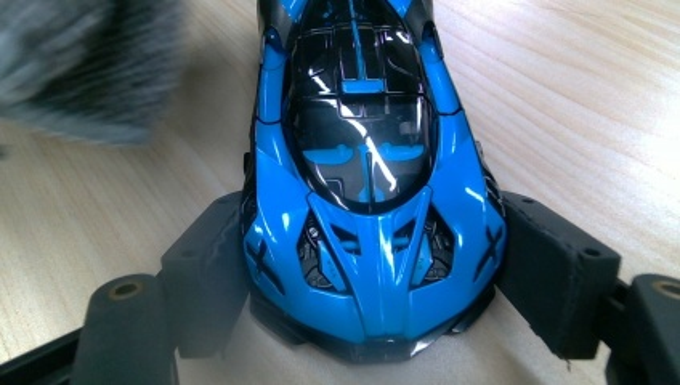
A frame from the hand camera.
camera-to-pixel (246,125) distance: 133 mm
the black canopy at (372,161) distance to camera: 81 mm
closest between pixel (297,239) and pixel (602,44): Pixel (297,239)
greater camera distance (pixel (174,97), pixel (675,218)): Pixel (174,97)
